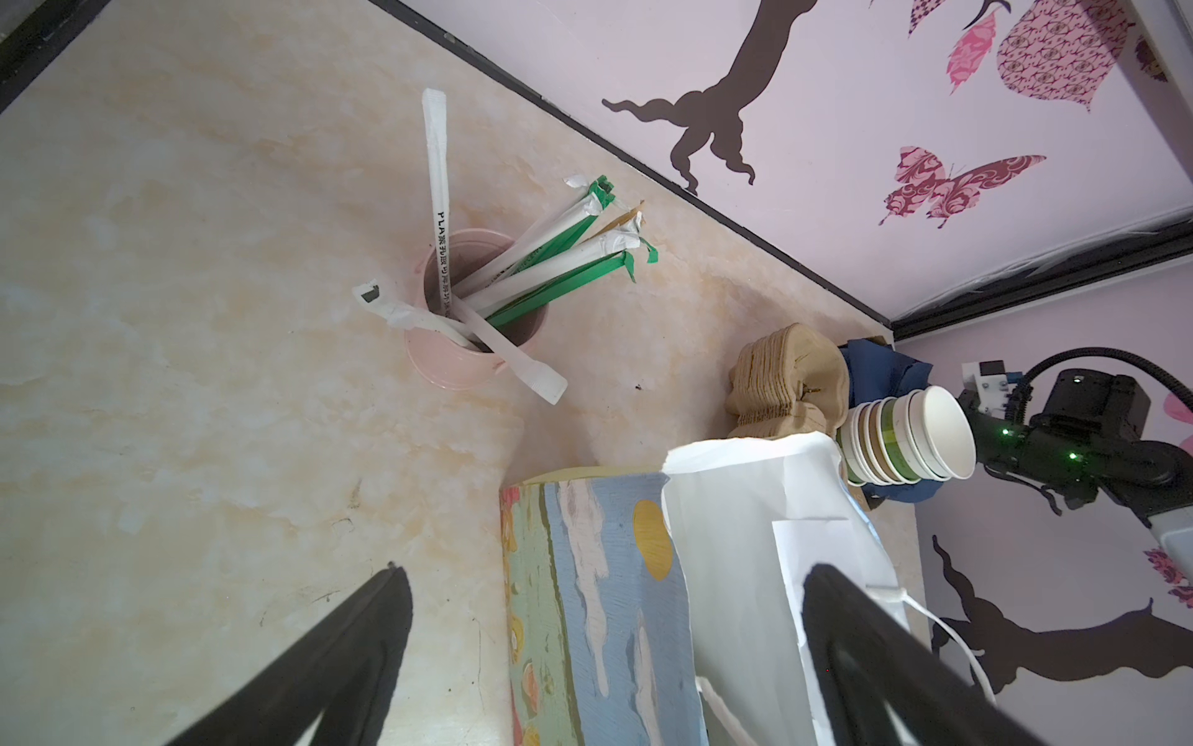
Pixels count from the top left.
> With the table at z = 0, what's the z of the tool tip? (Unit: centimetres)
30.2 centimetres.
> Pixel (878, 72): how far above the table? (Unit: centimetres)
23.3 centimetres.
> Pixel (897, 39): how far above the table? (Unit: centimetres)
26.2 centimetres.
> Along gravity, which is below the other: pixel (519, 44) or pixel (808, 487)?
Pixel (519, 44).
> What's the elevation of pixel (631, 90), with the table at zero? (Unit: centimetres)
5.2 centimetres.
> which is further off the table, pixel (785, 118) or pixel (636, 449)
Pixel (785, 118).
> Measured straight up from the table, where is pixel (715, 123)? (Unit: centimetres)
8.0 centimetres.
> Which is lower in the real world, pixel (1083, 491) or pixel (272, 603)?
Pixel (272, 603).
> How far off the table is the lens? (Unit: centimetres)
39.5 centimetres.
